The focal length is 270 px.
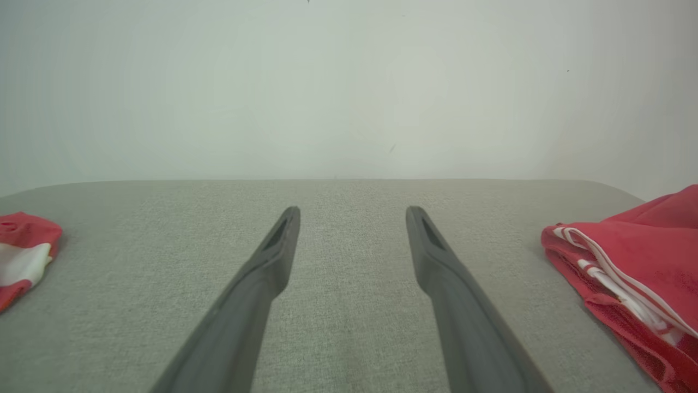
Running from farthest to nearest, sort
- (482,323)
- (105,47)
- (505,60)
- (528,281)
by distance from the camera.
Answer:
(505,60), (105,47), (528,281), (482,323)

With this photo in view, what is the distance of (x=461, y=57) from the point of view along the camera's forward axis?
0.50m

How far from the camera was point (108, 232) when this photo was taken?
23.8cm

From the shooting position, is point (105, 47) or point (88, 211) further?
point (105, 47)

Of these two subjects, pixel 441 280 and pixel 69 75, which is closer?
pixel 441 280

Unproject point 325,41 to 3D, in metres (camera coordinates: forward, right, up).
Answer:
(0.443, -0.041, 0.281)

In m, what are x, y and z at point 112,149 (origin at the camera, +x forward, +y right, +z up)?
(0.453, -0.423, 0.102)

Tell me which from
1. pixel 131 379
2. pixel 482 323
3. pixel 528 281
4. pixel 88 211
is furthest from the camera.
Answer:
pixel 88 211

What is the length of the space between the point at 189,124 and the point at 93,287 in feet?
1.17

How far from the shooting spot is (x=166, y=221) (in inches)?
10.19

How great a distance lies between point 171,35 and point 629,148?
1.09m

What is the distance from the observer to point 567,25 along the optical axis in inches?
19.55

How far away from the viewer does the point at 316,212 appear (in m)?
0.29

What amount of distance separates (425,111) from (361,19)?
0.679 ft

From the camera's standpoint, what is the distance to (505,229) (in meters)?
0.30

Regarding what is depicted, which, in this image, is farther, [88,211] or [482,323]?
[88,211]

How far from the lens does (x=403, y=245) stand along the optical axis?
10.05 inches

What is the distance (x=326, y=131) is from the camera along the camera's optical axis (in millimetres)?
518

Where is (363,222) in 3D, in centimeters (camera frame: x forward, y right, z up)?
(28.5, 1.5, -1.7)

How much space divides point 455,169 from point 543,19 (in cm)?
32.6

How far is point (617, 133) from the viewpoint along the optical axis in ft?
2.15

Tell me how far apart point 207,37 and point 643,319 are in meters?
0.60

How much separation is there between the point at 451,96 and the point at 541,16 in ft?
0.72
